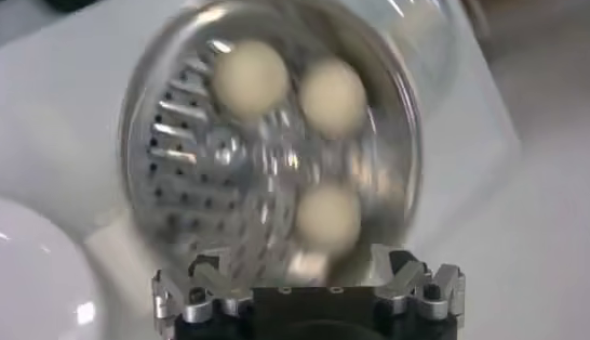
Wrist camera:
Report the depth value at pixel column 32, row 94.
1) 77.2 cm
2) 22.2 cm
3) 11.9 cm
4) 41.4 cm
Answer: 4
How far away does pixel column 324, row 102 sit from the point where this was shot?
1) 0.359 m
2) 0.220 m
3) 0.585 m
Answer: 1
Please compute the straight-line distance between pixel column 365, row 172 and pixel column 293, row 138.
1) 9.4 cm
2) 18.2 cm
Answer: 1
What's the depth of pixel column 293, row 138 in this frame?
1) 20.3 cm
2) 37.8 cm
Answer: 2
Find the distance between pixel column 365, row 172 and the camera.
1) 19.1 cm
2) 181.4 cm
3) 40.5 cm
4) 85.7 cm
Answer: 3
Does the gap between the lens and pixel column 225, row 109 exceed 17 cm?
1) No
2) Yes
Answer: 2
